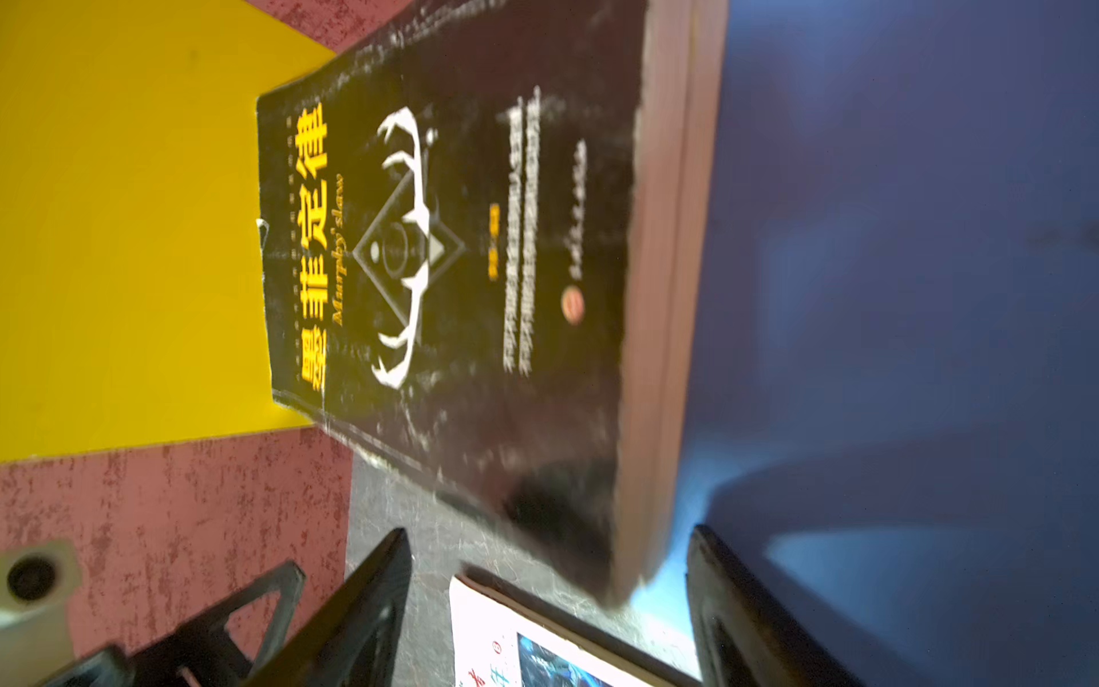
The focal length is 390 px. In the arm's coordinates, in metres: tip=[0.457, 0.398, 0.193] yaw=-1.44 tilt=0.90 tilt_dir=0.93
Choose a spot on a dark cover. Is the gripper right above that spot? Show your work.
Dark cover: pixel (448, 153)
Going straight down, the gripper lands at: (538, 554)
Gap right in the image ≈ -0.019 m
Gap up in the image ≈ 0.098 m
Image right, in the arm's axes = (cos(yaw), sin(yaw)) = (cos(-1.44), sin(-1.44)) = (0.130, -0.991)
Image up, in the arm's axes = (-sin(yaw), cos(yaw)) = (0.991, 0.130)
Move = gap right × image right + gap up × image up = -0.019 × (0.130, -0.991) + 0.098 × (0.991, 0.130) = (0.095, 0.032) m
New position = tip + move = (0.457, 0.398) + (0.095, 0.032) = (0.552, 0.430) m
Length of the move = √(0.095² + 0.032²) = 0.100 m
Lined up (within 0.02 m)? 0.100 ≥ 0.02, so no
